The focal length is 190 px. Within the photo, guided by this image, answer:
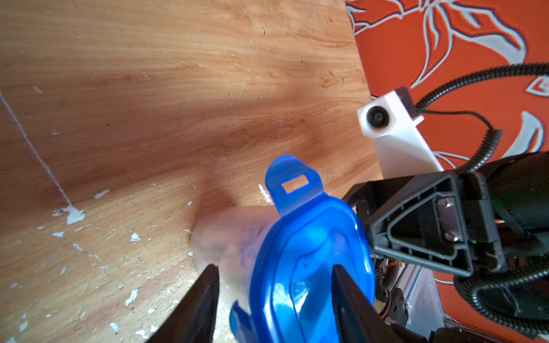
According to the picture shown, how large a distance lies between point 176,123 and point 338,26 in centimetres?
40.8

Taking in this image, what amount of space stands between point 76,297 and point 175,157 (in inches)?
4.70

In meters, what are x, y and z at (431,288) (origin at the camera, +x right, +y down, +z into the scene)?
(0.427, 0.319, 0.531)

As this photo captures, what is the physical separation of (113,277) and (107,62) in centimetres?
17.1

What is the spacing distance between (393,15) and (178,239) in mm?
631

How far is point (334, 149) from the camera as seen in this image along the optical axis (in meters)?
0.35

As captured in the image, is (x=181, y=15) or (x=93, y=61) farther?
(x=181, y=15)

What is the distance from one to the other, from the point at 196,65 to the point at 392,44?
50.5cm

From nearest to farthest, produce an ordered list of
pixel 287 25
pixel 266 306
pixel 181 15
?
pixel 266 306
pixel 181 15
pixel 287 25

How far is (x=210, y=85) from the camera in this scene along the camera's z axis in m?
0.22

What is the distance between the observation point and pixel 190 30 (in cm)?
21.9

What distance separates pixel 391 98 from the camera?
16.7 centimetres

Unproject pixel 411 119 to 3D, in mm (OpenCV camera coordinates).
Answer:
(117, -38, 168)

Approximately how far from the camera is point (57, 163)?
5.65 inches

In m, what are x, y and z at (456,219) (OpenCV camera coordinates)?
(0.129, 0.036, 0.139)

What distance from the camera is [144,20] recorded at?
0.628ft

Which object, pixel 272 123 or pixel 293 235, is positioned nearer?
pixel 293 235

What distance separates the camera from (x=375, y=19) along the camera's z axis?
50.3cm

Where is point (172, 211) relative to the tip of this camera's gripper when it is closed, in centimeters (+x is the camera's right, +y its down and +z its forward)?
(-10.0, -1.0, 8.9)

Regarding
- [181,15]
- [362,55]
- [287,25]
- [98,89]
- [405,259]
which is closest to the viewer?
[405,259]

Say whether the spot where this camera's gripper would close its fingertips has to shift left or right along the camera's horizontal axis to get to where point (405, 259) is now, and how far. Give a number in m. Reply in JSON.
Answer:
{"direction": "right", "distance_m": 0.092}

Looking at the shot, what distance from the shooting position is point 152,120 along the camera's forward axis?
0.604 feet

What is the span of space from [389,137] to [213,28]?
23.3 cm

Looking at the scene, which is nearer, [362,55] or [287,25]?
[287,25]

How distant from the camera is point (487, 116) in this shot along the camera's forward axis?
402 mm

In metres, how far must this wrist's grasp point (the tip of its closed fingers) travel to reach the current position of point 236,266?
0.02

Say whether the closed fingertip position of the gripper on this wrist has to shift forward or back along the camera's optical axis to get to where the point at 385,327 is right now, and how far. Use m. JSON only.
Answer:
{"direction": "back", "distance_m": 0.037}
